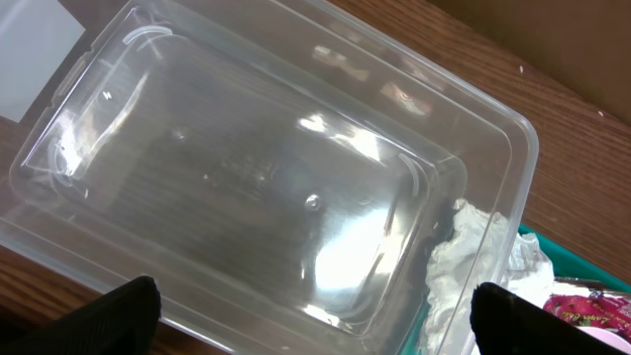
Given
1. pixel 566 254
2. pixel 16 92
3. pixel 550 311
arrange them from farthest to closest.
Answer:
1. pixel 566 254
2. pixel 550 311
3. pixel 16 92

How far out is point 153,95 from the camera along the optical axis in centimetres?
26.5

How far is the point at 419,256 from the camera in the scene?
0.273 m

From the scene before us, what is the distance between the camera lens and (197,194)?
25.9 cm

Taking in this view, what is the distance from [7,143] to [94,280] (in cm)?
11.9

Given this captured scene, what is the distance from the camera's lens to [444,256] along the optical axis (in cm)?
25.9

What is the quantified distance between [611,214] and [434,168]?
19.0 cm

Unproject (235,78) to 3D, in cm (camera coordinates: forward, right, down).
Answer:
(27.8, -6.7, -8.4)

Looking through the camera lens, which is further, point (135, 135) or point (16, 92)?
point (135, 135)

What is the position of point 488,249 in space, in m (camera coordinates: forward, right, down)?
(0.251, 0.133, 0.056)

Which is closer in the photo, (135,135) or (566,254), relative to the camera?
(135,135)

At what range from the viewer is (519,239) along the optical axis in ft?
0.840

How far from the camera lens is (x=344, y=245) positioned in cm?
26.9

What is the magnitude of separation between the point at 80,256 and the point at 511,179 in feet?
0.979

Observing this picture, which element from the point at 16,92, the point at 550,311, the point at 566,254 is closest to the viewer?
the point at 16,92

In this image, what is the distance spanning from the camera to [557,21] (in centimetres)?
27.3

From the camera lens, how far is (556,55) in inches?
11.91

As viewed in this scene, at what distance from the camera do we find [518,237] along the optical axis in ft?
0.845

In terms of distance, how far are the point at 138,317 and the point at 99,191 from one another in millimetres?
204

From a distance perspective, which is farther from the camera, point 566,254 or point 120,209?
point 566,254

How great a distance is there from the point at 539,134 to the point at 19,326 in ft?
1.507

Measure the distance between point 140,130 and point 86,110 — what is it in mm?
44

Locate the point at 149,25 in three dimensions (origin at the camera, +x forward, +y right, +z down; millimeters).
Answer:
(273, -139, -127)
